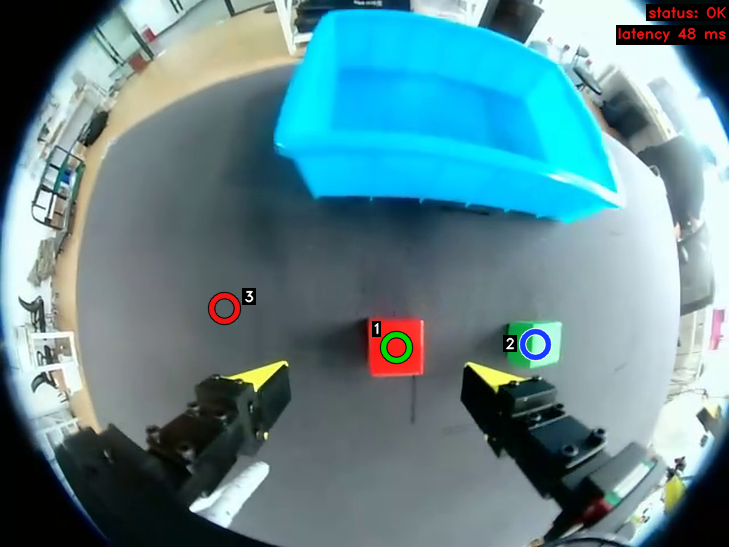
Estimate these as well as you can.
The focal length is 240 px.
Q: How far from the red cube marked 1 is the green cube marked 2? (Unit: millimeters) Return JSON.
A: {"answer_mm": 92}
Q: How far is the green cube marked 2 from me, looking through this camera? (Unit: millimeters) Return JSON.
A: {"answer_mm": 124}
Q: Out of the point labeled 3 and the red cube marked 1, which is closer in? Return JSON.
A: {"answer": "red cube marked 1"}
